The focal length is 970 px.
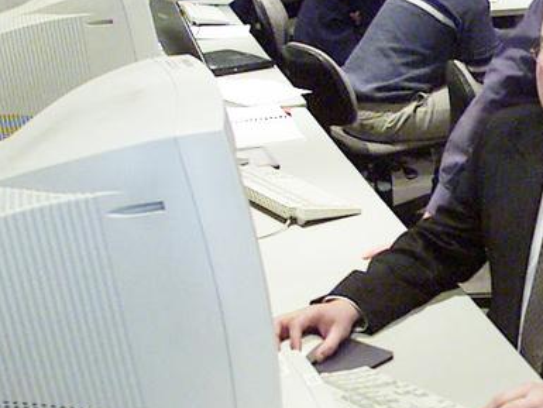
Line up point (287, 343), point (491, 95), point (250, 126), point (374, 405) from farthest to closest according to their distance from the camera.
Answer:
1. point (250, 126)
2. point (491, 95)
3. point (287, 343)
4. point (374, 405)

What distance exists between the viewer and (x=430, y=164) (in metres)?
4.28

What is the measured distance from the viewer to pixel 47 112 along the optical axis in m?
1.02

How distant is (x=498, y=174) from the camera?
168 cm

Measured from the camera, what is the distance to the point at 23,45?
1.80 metres

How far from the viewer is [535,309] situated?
1.61 m

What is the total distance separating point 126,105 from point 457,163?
3.81ft

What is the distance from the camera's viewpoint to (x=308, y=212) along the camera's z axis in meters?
1.95

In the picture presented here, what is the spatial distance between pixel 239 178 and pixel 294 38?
11.2ft

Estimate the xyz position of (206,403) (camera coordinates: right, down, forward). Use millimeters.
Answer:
(-58, 179, 878)

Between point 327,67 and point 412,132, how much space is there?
14.9 inches

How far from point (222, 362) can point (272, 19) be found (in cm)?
344

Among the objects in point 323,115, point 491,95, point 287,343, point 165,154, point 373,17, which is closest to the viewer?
point 165,154

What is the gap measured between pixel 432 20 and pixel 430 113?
32 cm

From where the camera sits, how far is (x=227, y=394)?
2.89ft

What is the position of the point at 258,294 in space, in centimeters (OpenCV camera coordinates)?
(-1, 8, 86)

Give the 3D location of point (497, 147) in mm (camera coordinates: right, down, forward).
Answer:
(400, -100, 1704)

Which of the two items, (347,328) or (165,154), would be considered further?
(347,328)

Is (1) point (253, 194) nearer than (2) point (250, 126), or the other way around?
(1) point (253, 194)

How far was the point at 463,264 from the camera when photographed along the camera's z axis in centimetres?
169

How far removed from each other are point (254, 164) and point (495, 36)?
4.83ft

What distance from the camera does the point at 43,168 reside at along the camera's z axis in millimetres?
836

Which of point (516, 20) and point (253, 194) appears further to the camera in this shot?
point (516, 20)
